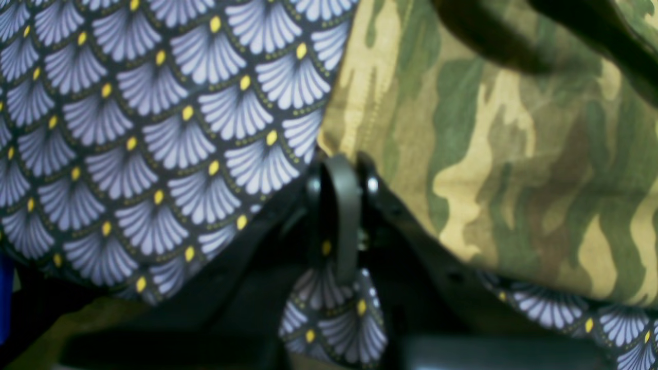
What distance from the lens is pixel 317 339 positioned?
0.123 metres

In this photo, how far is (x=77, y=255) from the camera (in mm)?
126

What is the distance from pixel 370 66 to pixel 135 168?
0.112 meters

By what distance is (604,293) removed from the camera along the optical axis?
0.361 ft

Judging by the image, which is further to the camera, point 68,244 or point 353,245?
point 68,244

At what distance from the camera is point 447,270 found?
6.5 centimetres

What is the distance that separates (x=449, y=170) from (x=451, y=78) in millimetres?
38

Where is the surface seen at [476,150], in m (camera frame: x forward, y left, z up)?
(0.117, -0.060, 0.016)

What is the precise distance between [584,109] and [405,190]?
0.267 feet

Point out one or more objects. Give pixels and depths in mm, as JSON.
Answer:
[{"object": "T-shirt", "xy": [488, 154], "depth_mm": 117}]

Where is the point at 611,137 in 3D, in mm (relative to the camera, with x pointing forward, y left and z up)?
(115, -116, 21)

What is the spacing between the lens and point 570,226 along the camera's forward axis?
0.116m

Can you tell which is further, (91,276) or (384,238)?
(91,276)

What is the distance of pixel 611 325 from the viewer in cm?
12.0

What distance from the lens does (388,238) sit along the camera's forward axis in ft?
0.271

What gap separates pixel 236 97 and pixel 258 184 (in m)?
0.040

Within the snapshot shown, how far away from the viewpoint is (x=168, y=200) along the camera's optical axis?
0.409ft
